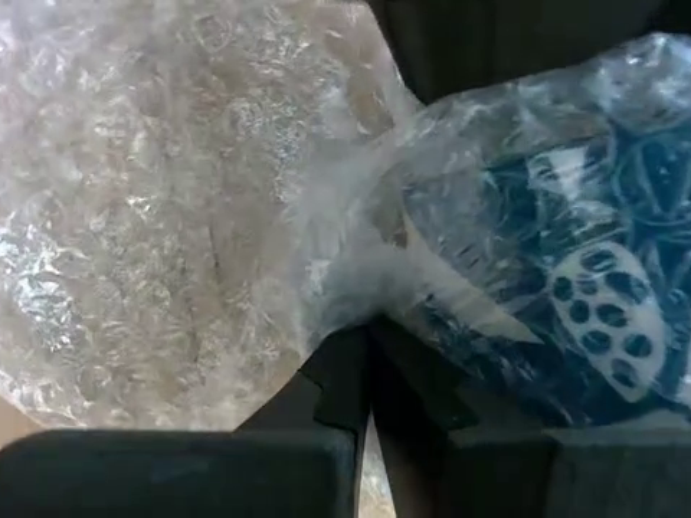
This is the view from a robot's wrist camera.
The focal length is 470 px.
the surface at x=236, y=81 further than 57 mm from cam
yes

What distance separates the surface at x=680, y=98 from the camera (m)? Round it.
0.07 m

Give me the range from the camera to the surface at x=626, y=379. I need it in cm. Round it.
7 cm

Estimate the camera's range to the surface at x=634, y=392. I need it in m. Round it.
0.07 m

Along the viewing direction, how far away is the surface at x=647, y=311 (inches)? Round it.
3 in

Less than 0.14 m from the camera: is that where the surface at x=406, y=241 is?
yes

